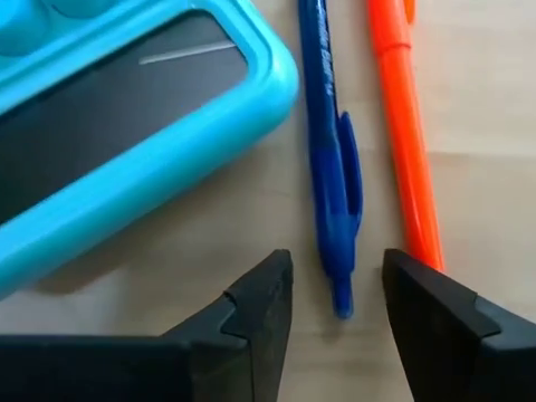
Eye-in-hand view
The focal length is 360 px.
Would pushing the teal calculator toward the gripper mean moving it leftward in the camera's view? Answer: No.
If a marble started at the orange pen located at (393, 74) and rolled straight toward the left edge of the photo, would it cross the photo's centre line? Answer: Yes.
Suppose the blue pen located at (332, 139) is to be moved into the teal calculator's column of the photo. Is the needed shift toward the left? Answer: Yes.
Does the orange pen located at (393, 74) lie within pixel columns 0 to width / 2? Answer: No.
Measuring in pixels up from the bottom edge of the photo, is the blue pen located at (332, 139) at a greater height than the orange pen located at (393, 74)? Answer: No.
